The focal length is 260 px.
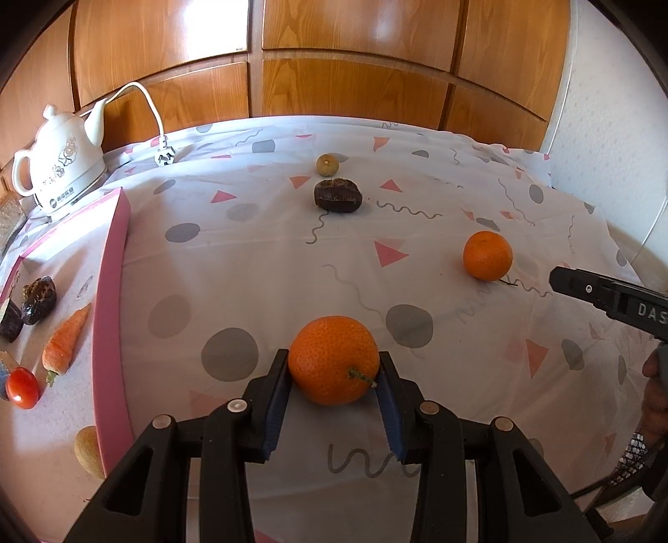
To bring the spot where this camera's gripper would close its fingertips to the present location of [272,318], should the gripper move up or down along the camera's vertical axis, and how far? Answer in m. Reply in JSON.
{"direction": "up", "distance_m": 0.019}

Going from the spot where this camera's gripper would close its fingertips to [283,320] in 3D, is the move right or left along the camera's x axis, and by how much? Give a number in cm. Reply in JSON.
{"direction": "left", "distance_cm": 2.6}

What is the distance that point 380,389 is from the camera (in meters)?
0.094

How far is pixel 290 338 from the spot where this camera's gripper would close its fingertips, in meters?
0.023

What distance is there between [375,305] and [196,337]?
0.347 feet

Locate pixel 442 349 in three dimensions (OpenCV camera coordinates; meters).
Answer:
(0.064, 0.034, 0.135)

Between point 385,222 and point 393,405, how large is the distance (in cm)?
17.4

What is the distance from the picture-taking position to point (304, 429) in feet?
0.333

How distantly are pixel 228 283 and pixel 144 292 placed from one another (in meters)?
0.064

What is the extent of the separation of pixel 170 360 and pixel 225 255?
84 mm

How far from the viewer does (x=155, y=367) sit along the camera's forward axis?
0.110 m

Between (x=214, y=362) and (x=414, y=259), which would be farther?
(x=414, y=259)

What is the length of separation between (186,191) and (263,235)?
0.424 feet

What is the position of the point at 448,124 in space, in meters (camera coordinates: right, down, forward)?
(0.254, -0.363, 0.430)

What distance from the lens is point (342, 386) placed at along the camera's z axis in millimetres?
93

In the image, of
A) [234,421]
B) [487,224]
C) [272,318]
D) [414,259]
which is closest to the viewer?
[234,421]

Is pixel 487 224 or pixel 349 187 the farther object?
pixel 487 224

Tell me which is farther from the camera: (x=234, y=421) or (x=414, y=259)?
(x=414, y=259)

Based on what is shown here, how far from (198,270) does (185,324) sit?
1.75 inches

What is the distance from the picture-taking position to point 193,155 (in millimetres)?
310

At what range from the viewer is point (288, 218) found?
206 mm

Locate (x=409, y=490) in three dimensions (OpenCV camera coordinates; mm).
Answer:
(34, 87, 83)

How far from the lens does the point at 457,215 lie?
0.805 feet

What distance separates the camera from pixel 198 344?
123 millimetres

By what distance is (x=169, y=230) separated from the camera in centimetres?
18.6

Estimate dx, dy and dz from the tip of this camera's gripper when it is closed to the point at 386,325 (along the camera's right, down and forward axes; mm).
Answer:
(32, -15, 13)

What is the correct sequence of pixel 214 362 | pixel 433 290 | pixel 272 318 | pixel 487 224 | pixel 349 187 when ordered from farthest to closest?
1. pixel 487 224
2. pixel 349 187
3. pixel 433 290
4. pixel 272 318
5. pixel 214 362
